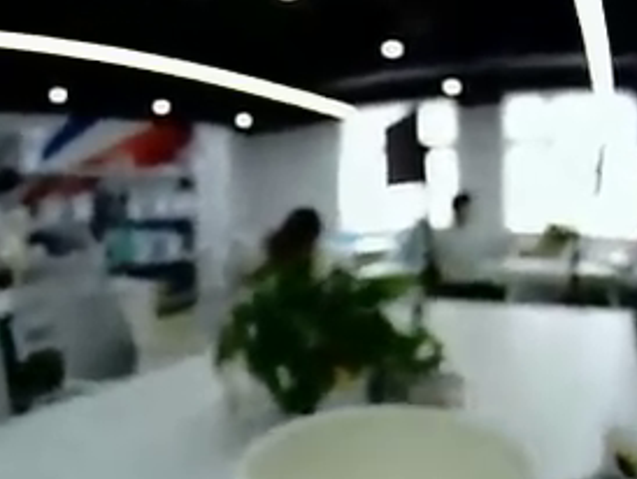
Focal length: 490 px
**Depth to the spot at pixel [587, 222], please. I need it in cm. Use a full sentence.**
In camera coordinates, the spot at pixel [587, 222] has a depth of 463.3 cm.

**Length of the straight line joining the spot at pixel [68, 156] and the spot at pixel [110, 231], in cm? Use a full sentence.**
A straight line from the spot at pixel [68, 156] to the spot at pixel [110, 231] would be 176.3 cm long.

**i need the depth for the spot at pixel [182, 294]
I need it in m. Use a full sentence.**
The spot at pixel [182, 294] is at a depth of 5.528 m.

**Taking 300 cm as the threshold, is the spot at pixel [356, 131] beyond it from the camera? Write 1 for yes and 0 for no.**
1

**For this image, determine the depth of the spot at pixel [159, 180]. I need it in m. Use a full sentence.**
The camera is separated from the spot at pixel [159, 180] by 5.794 m.

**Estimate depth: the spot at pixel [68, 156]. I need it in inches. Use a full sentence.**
The range from the camera to the spot at pixel [68, 156] is 194.5 in.

